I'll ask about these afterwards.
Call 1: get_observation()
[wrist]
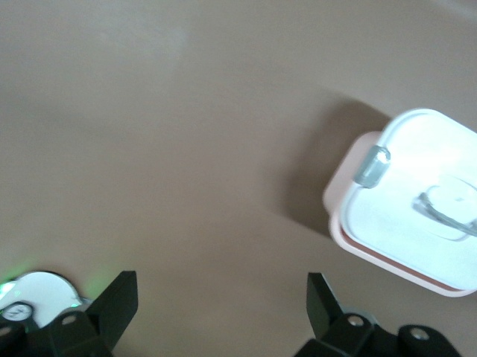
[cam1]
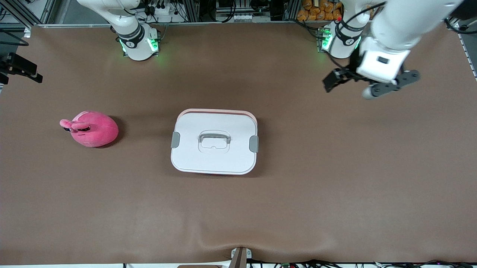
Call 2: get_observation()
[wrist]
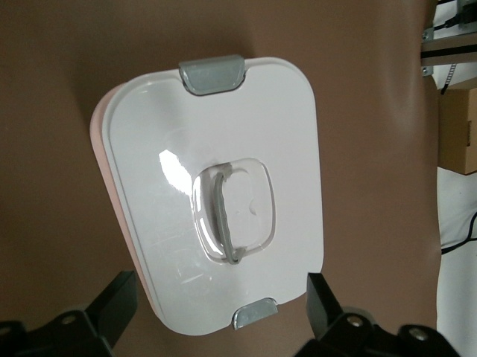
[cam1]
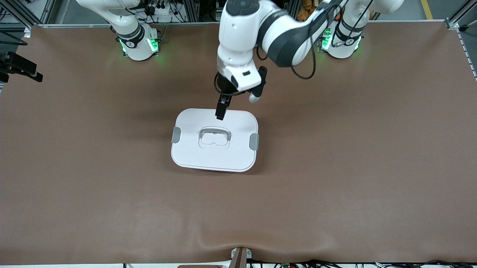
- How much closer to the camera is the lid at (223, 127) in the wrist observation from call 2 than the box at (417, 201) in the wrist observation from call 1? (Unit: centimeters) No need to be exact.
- 15 cm
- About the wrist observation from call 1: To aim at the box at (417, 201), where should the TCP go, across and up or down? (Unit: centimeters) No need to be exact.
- 29 cm right; 0 cm up
